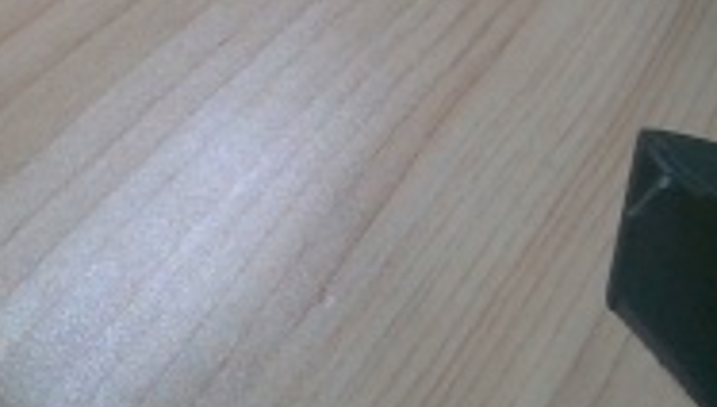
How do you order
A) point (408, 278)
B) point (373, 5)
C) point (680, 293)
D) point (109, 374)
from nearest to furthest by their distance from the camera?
1. point (680, 293)
2. point (109, 374)
3. point (408, 278)
4. point (373, 5)

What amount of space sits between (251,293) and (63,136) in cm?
4.4

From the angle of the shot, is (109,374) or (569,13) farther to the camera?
(569,13)

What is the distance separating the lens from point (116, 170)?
0.468 ft

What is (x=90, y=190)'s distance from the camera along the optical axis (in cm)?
14.0

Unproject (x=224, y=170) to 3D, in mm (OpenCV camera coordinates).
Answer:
(-25, -6, 149)

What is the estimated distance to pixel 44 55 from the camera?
0.15 metres

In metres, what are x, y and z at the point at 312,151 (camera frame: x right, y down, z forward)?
(-0.009, -0.010, 0.156)

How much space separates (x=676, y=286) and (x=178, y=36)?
0.11 m

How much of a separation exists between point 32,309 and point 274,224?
43mm

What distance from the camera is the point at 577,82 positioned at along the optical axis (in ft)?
0.60

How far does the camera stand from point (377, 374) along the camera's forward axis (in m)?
0.14

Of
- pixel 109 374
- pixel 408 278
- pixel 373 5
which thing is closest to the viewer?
pixel 109 374

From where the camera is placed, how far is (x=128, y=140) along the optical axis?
0.15m

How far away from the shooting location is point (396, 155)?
161mm

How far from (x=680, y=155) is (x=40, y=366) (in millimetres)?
92

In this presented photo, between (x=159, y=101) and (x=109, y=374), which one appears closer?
(x=109, y=374)

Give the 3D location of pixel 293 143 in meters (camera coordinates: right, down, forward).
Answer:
(-0.013, -0.011, 0.156)

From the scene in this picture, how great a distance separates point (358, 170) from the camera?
15.7 cm

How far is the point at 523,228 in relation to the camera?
0.16 meters

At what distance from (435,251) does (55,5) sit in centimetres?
8.8
